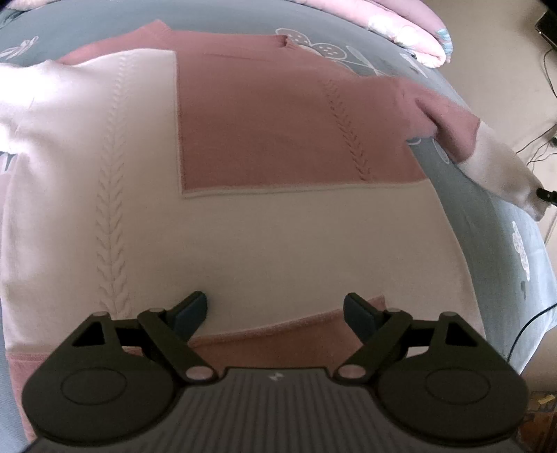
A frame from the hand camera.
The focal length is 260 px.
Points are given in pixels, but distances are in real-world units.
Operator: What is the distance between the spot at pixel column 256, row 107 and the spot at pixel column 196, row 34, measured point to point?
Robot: 6.8 in
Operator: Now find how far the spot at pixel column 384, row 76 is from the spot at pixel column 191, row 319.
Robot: 14.6 in
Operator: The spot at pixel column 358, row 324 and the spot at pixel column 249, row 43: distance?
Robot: 14.2 in
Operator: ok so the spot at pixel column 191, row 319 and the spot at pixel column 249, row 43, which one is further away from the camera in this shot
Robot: the spot at pixel column 249, row 43
